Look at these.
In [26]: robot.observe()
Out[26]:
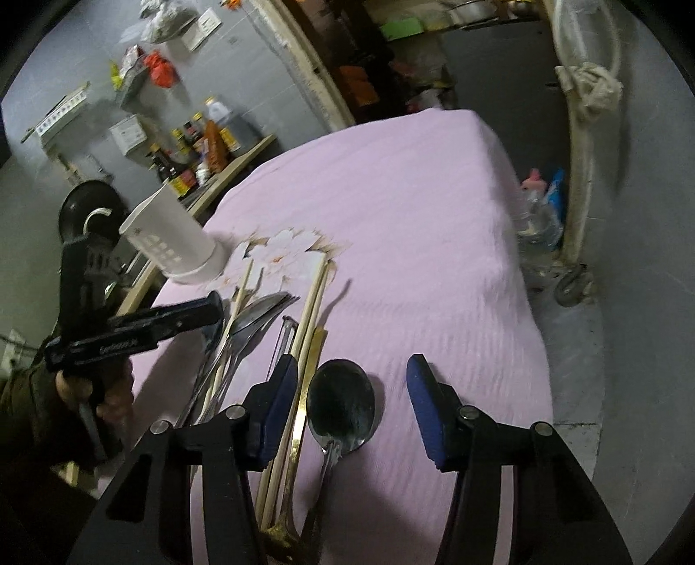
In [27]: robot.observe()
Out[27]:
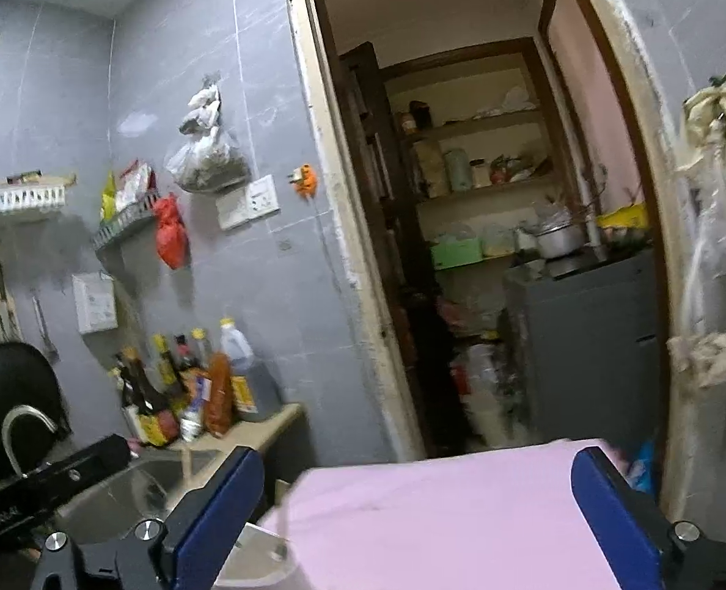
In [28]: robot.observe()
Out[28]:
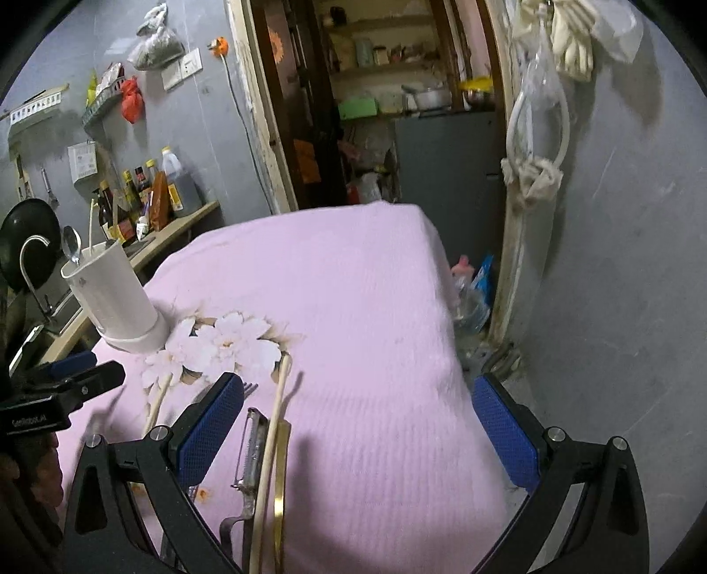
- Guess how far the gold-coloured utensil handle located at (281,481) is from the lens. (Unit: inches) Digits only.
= 4.7
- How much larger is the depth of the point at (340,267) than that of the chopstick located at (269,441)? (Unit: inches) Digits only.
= 6.6
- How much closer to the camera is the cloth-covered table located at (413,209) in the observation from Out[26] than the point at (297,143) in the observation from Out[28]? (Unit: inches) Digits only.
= 38.8
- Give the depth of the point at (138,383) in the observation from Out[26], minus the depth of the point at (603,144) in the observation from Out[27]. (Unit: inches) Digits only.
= -39.2
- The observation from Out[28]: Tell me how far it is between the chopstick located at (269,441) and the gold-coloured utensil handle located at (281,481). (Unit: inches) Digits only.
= 1.0
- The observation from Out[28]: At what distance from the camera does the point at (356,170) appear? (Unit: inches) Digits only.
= 67.9
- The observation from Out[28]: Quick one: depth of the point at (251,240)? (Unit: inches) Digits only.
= 15.8
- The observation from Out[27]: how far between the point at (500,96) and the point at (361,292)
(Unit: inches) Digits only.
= 66.3
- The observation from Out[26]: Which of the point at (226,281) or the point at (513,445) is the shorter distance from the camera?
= point at (513,445)
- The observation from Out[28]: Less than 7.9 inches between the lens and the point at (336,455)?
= yes
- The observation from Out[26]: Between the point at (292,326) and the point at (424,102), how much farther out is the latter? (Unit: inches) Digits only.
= 41.8
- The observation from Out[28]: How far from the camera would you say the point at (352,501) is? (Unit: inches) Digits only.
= 4.5
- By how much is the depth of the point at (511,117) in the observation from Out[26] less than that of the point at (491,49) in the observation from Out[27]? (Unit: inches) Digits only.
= 37.1
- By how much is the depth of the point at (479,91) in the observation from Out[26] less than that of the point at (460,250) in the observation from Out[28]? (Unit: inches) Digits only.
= 19.2
